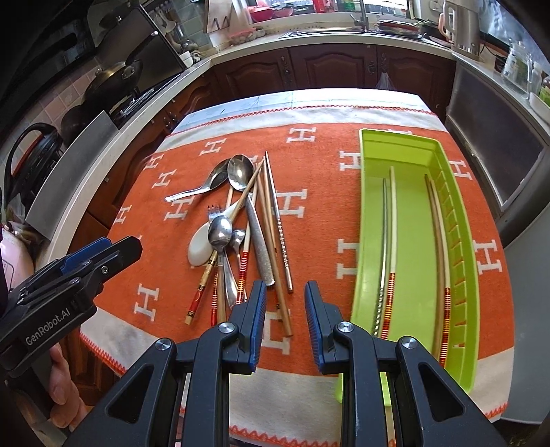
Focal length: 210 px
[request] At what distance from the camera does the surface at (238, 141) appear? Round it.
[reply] It's roughly 0.36 metres from the lens.
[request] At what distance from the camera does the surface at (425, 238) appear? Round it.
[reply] It's roughly 0.20 metres from the lens.
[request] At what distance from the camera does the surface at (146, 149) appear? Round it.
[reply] It's roughly 0.49 metres from the lens.
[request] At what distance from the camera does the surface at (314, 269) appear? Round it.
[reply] It's roughly 0.21 metres from the lens.
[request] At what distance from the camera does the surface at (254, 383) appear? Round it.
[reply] It's roughly 0.16 metres from the lens.
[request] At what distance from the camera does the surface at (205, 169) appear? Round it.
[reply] It's roughly 0.34 metres from the lens.
